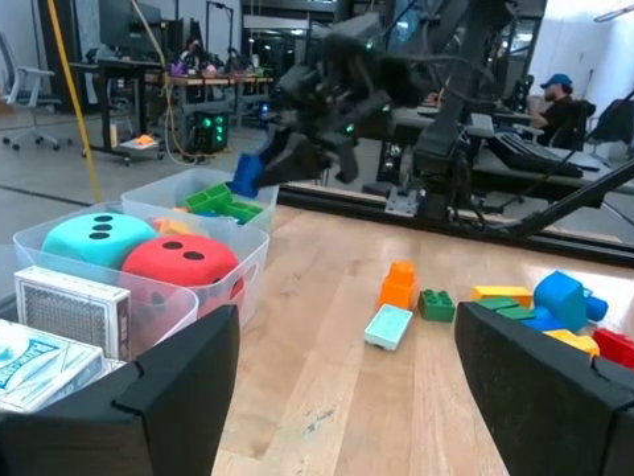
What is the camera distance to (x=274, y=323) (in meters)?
0.444

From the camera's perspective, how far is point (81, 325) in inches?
12.75

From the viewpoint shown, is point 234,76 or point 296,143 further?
point 234,76

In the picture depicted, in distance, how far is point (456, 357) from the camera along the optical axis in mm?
426

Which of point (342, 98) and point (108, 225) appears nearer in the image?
point (108, 225)

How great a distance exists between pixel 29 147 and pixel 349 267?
4057 mm

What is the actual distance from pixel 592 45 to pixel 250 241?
493.3 cm

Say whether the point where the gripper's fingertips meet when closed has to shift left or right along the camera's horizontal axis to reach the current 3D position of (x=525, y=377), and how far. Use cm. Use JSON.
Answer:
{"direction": "right", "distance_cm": 3.1}

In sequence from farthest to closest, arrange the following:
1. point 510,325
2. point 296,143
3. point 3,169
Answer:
1. point 3,169
2. point 296,143
3. point 510,325

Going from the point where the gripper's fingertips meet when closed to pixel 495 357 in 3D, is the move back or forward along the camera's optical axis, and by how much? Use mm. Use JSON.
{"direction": "back", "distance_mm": 22}

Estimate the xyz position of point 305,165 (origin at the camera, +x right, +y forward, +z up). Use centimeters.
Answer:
(-1.3, 49.6, 8.3)

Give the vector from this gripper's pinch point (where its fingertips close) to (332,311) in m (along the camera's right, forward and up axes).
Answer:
(0.010, 0.371, -0.062)

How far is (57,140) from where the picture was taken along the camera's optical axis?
11.883 ft

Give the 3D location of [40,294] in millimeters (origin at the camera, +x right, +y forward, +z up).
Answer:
(-217, 325, -44)

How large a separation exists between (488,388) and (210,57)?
403.5 cm

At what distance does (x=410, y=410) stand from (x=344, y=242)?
348 millimetres

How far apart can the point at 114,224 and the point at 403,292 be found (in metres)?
0.312

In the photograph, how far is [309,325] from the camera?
44.7cm

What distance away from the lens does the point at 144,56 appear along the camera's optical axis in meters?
3.452

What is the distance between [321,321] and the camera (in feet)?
1.501

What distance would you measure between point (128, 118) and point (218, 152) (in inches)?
33.92

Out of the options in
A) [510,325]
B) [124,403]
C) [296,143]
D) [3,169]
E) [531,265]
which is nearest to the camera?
[124,403]

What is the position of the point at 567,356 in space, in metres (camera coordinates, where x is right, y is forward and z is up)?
(0.044, 0.075, -0.021)

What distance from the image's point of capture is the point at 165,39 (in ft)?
11.439

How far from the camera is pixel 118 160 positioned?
11.420ft

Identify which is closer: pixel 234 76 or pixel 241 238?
pixel 241 238

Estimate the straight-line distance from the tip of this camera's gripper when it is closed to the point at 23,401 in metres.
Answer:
0.250
